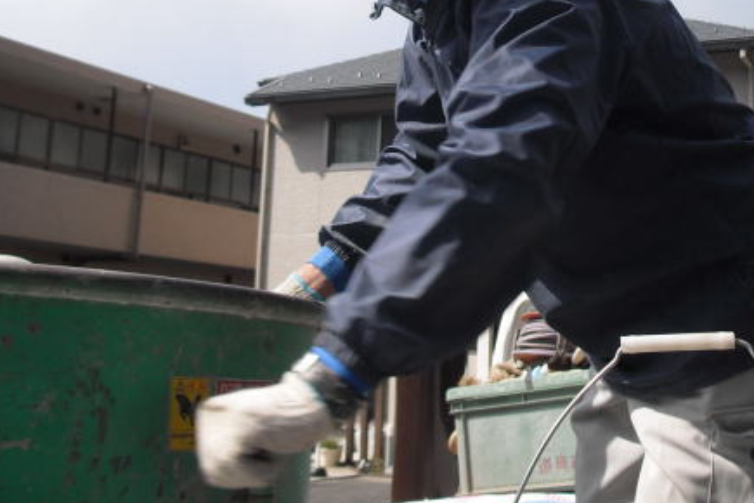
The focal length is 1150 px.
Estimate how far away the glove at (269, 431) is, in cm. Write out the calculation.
Opposite edges: (194, 448), (341, 387)
Physical size: about 15.2 cm
Size in the image = sqrt((341 - 194)^2 + (448 - 387)^2) = 159 px
Depth = focal length * physical size / size in the image = 1150 * 15.2 / 159 = 109.9 cm
